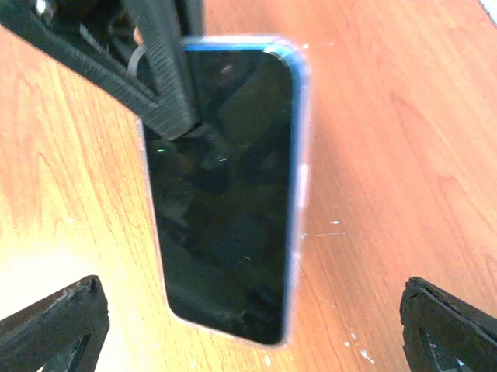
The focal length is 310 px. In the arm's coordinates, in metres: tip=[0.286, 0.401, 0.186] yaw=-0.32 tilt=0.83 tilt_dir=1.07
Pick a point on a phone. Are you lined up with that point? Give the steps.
Phone: pixel (228, 181)
Going straight down, the gripper lands at: (230, 288)
Offset right in the image ≈ -0.006 m
Offset up in the image ≈ 0.043 m
Image right, in the arm's axes = (cos(yaw), sin(yaw)) = (cos(-0.32), sin(-0.32)) = (0.949, -0.315)
Image up, in the arm's axes = (-sin(yaw), cos(yaw)) = (0.315, 0.949)
Move = offset right * image right + offset up * image up = -0.006 * (0.949, -0.315) + 0.043 * (0.315, 0.949) = (0.008, 0.043) m
New position = tip + move = (0.286, 0.401) + (0.008, 0.043) = (0.294, 0.444) m
Distance to move = sqrt(0.008^2 + 0.043^2) = 0.044 m
Lined up (within 0.02 m)? 0.044 >= 0.02, so no
